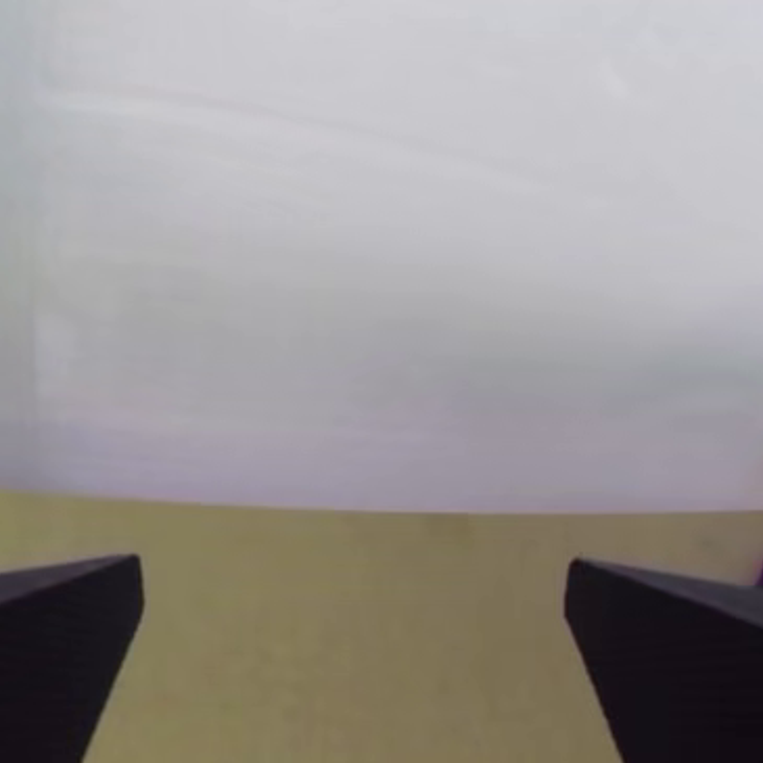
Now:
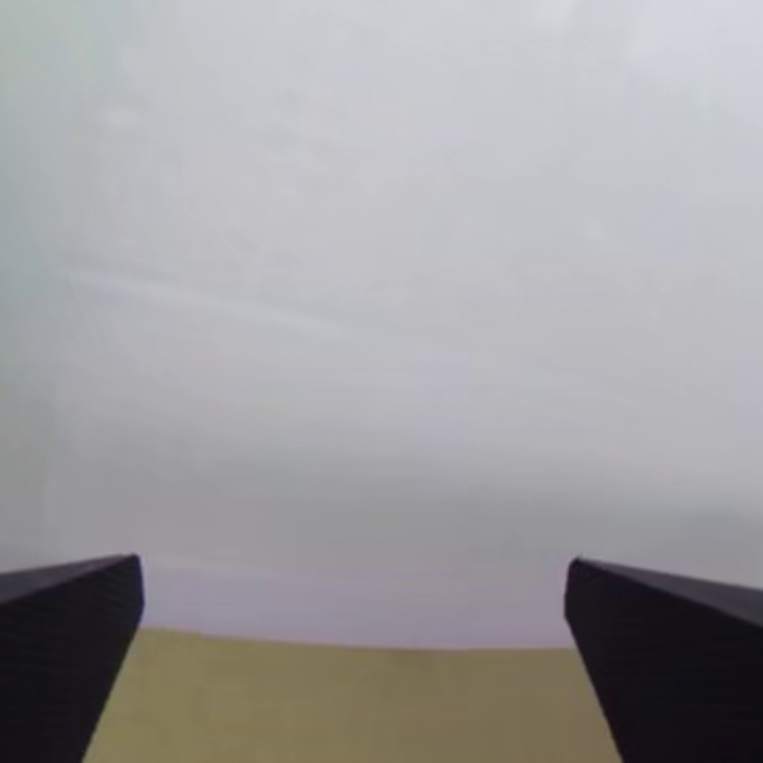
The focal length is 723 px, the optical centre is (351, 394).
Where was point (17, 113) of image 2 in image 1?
out of view
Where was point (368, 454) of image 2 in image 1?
[397, 291]
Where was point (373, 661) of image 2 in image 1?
[407, 531]
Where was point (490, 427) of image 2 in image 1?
[536, 259]
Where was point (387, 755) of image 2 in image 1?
[426, 642]
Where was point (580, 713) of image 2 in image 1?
hidden
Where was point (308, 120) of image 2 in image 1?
out of view
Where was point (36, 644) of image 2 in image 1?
on the gripper
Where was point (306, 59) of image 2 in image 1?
out of view
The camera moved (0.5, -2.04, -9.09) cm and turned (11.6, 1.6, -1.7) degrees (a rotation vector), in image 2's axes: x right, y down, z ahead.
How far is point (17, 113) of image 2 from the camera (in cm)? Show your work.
In image 1: out of view, so can't triangulate
Depth: about 42.4 cm
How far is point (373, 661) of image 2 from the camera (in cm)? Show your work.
In image 1: (407, 531)
Lens distortion: too large to triangulate
Depth: about 64.3 cm
